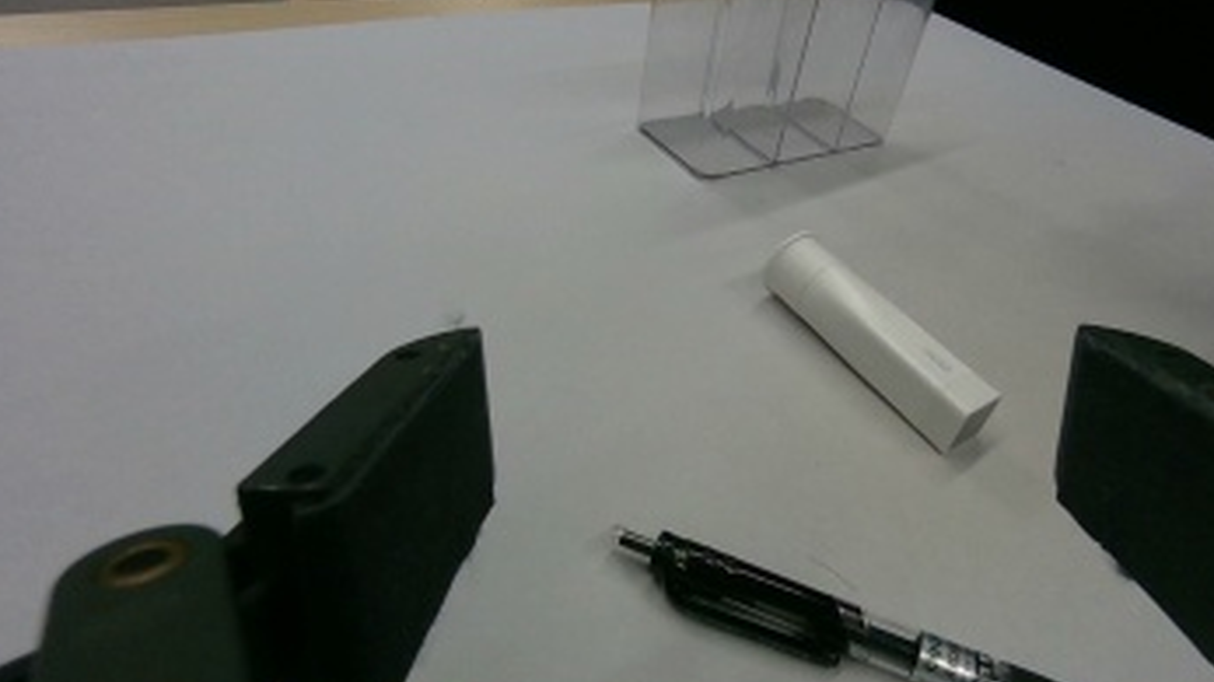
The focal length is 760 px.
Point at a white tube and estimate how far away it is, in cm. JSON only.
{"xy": [879, 337], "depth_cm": 24.3}
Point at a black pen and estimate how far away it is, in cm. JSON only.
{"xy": [816, 617], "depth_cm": 17.5}
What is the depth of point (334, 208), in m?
0.277
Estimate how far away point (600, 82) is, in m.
0.408
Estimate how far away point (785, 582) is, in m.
0.179
